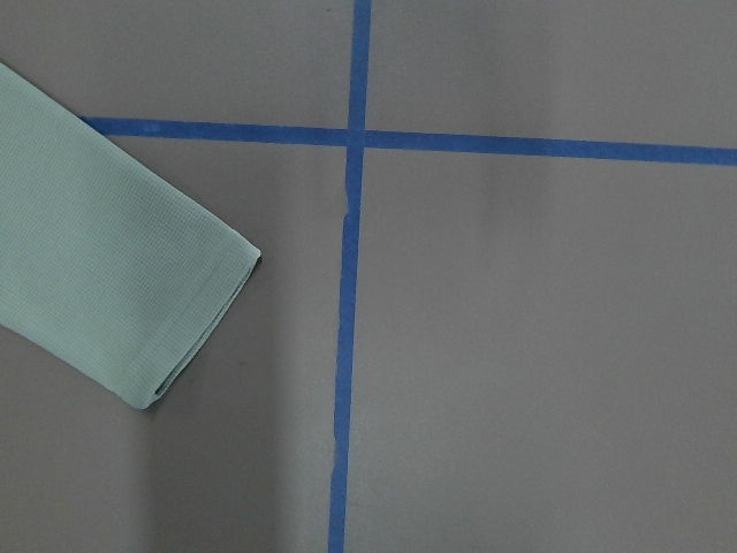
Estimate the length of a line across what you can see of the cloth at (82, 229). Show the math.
True size ~ 12.9 cm
Edge pixels: (12, 328), (133, 159)
Apparent size = sqrt((133 - 12)**2 + (328 - 159)**2) = 208 px
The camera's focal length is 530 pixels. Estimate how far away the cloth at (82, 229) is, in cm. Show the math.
Distance = focal length * true size / apparent size = 530 * 12.9 / 208 = 32.9 cm
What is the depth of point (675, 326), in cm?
33.1
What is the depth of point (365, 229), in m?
0.323
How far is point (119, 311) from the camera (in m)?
0.325
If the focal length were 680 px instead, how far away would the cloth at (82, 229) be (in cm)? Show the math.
Distance = focal length * true size / apparent size = 680 * 12.9 / 208 = 42.2 cm
